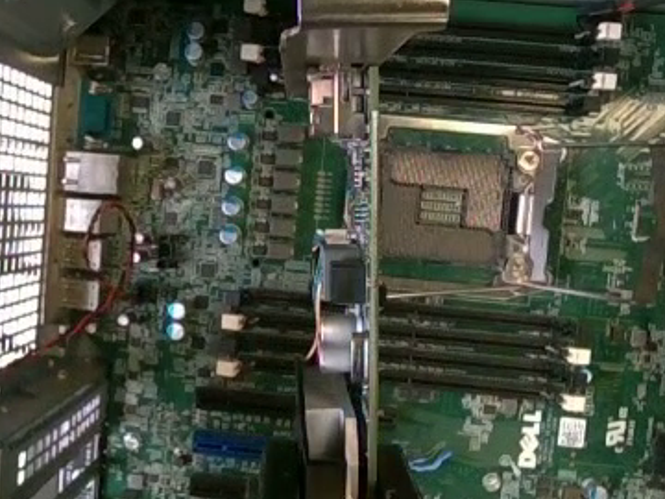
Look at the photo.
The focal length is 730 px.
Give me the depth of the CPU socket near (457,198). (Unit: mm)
About 319mm.
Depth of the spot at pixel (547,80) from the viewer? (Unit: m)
About 0.314m.
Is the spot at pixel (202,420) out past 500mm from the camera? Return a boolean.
False
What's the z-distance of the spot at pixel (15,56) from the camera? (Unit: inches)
About 9.8in.
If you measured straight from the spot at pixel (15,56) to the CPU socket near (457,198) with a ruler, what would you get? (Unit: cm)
About 18.5cm.
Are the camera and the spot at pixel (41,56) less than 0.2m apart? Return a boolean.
False
